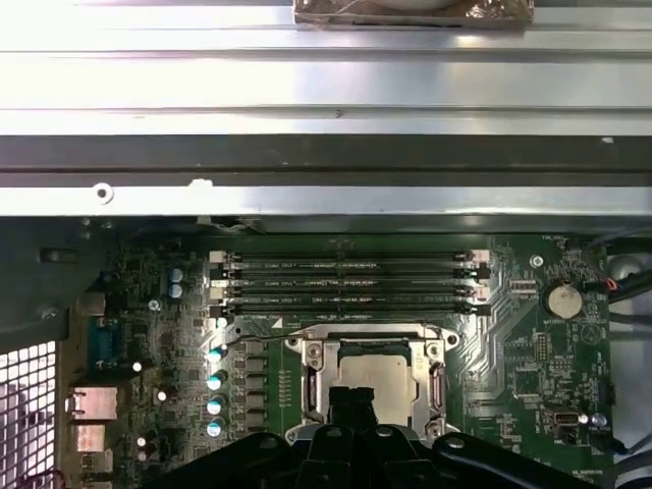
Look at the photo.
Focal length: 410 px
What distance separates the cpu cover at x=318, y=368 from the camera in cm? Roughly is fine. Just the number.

23

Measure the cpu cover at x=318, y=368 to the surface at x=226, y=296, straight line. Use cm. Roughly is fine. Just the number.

7

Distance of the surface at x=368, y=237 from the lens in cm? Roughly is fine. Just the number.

24

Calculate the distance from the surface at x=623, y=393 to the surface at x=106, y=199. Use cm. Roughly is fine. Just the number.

31

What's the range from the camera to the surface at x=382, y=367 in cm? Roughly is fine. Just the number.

23

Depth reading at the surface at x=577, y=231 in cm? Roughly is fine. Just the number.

24

